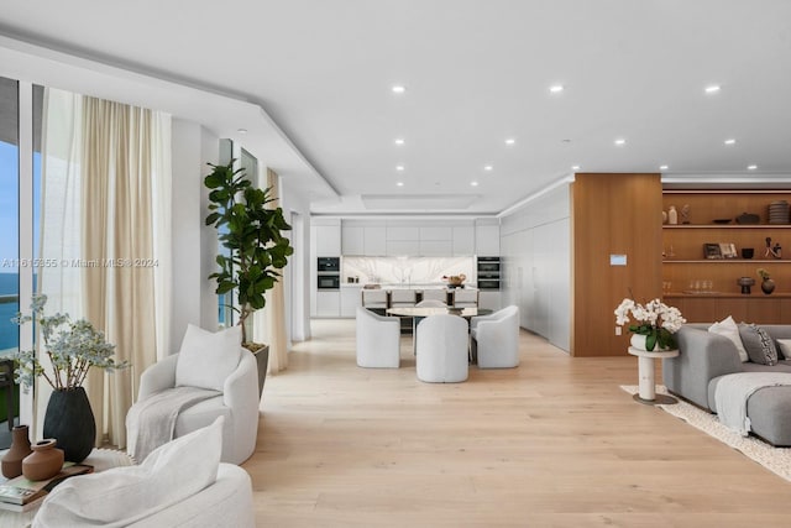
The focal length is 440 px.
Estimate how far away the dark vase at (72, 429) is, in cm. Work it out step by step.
Endpoints: (71, 387), (71, 462)
Physical size ≈ 34.2 cm
Size in the image = 462 - 387 = 75 px
Distance from the camera = focal length × physical size / size in the image = 440 × 34.2 / 75 = 200.6 cm
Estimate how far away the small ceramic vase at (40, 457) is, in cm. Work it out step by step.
Endpoints: (22, 461), (64, 461)
Physical size ≈ 16.9 cm
Size in the image = 64 - 22 = 42 px
Distance from the camera = focal length × physical size / size in the image = 440 × 16.9 / 42 = 177.0 cm
